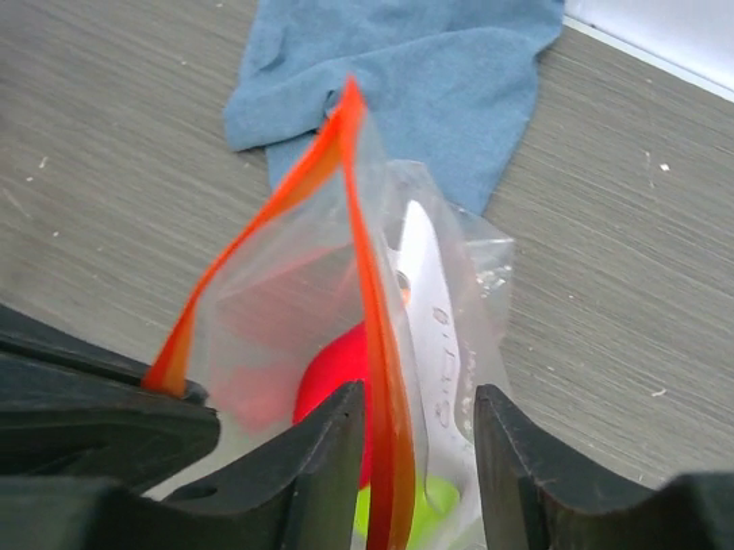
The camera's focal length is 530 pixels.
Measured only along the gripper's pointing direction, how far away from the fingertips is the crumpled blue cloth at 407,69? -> 376 mm from the fingertips.
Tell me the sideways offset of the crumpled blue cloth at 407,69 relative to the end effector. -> It's 13 mm left.
